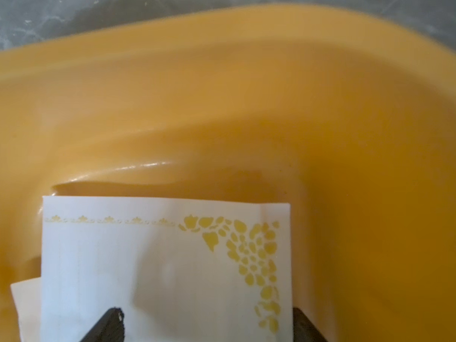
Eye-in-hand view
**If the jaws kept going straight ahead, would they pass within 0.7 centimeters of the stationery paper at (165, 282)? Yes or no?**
no

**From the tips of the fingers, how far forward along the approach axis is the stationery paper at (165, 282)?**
0.7 centimeters

